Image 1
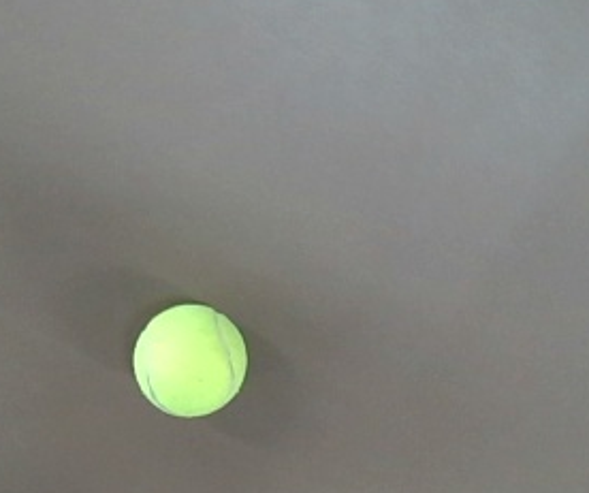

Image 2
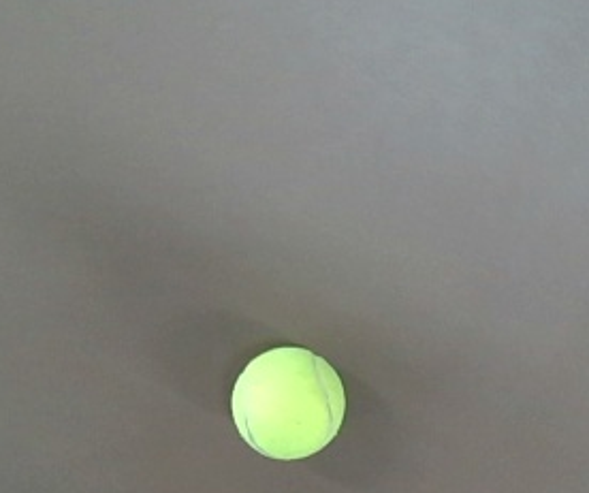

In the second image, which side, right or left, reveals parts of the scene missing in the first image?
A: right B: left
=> B
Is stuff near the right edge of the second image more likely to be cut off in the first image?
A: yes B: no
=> B
